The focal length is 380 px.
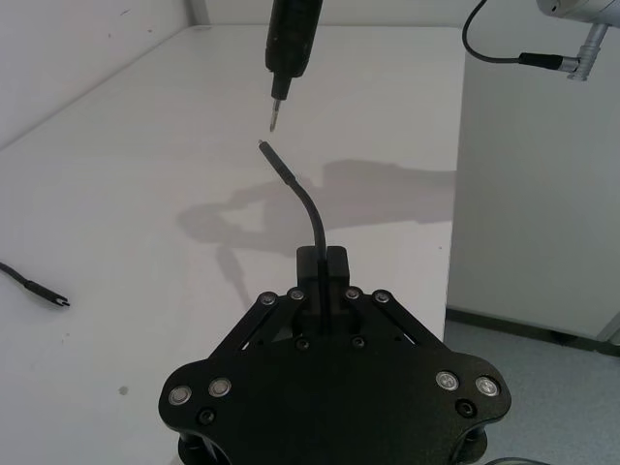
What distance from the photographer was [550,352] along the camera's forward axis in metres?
1.125

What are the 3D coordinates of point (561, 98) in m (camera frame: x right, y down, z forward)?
(0.480, -0.258, 0.717)

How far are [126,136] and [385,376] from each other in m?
0.478

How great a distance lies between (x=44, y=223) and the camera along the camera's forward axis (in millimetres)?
359

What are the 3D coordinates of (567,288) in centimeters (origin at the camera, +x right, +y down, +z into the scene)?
(68.2, 14.3, 99.8)

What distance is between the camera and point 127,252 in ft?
1.058

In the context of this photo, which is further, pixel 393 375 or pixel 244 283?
pixel 244 283

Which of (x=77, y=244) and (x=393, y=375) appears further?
(x=77, y=244)

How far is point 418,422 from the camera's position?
0.089 metres

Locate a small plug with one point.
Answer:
[276,165]

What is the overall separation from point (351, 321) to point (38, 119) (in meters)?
0.602

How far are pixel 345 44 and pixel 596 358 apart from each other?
44.67 inches

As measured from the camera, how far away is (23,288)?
11.85 inches

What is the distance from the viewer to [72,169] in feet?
1.399

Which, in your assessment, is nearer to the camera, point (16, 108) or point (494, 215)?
point (16, 108)

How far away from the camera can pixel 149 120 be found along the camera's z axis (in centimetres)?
50.0

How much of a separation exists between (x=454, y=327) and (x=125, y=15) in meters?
1.173

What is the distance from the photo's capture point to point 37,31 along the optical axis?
0.518 meters
